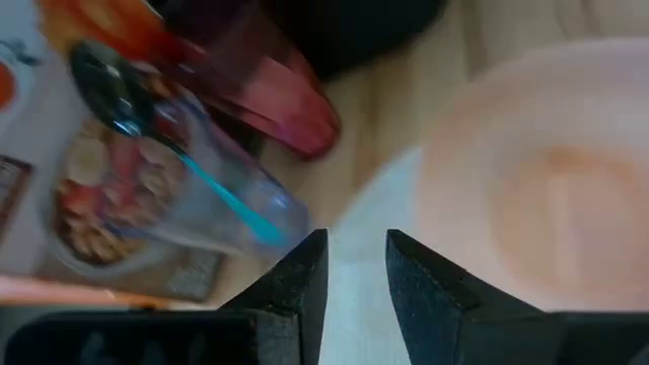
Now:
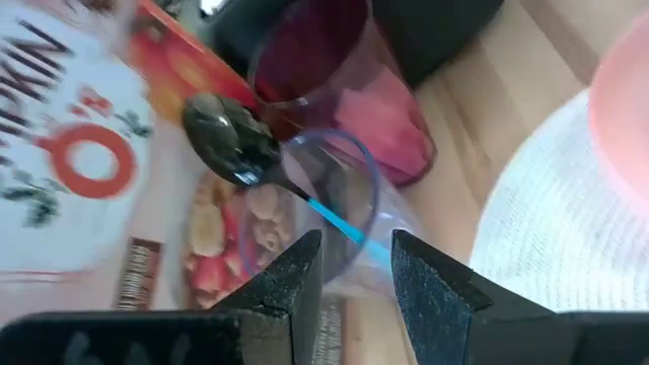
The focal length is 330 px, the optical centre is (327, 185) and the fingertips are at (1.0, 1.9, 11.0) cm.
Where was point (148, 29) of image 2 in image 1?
out of view
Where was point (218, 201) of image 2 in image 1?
[106, 138]
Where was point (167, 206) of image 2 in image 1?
[47, 134]
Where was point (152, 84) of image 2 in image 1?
[49, 17]
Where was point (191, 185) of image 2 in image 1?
[76, 119]
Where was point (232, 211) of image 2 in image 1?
[120, 150]
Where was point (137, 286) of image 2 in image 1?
[0, 197]
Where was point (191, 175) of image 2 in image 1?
[77, 111]
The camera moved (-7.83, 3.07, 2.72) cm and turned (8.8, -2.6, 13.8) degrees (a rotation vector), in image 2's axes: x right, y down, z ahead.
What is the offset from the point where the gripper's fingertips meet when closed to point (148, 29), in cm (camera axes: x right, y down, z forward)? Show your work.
Same point in image 1: out of view, so can't triangulate
Depth by eye ≈ 20.5 cm
Right of the camera ≈ -11.3 cm
Down from the camera ≈ -9.8 cm
Offset = (right, down, depth) - fingertips = (-11.3, -9.8, 20.5) - (1.0, 1.9, 11.0) = (-12.3, -11.7, 9.5) cm
Between the fingers? no
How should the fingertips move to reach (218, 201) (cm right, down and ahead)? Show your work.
Same point in image 1: (106, 138)
Lens distortion: small
With the camera's turn undone = (106, 138) rotated by (-8.8, 2.6, -13.8) degrees = (128, 240)
Shift in x = 128 - 218 = -90 px
Pixels from centre = 128 - 327 = -199 px
Depth = (focal length × move right - pixels from centre × move ahead) / shift = (330 × (-7.83) - (-199) × 2.72) / (-90) = (-2583.9 - (-541.28)) / (-90) = -2042.62 / (-90) = 22.7 cm
Right of the camera = (x - centre x) × depth / focal length = (218 - 327) × 22.7 / 330 = -7.5 cm
Down from the camera = (y - centre y) × depth / focal length = (201 - 185) × 22.7 / 330 = 1.1 cm
Offset = (right, down, depth) - fingertips = (-7.5, 1.1, 22.7) - (1.0, 1.9, 11.0) = (-8.5, -0.8, 11.7) cm
Between the fingers? no
